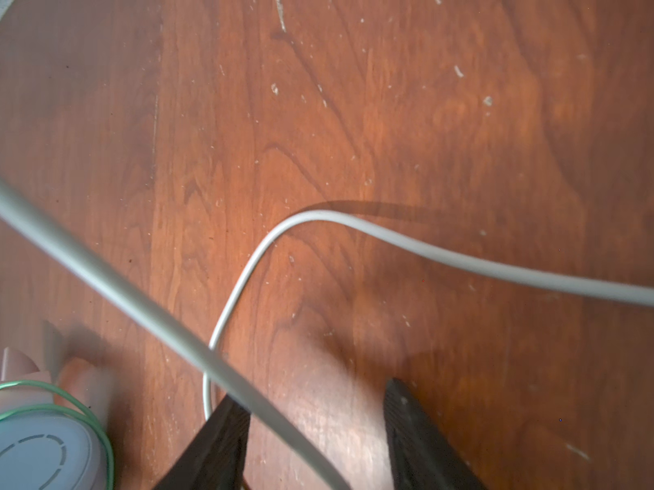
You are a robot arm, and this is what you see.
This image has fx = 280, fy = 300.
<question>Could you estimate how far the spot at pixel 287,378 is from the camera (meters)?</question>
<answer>0.122 m.</answer>
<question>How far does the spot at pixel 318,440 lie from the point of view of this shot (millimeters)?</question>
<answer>113 mm.</answer>
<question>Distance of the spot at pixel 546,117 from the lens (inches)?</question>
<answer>3.1 in.</answer>
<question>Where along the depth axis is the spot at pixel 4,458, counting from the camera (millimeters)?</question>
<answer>148 mm.</answer>
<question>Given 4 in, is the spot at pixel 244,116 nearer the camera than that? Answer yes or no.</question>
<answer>No.</answer>
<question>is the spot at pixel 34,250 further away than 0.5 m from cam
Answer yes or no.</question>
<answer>No.</answer>
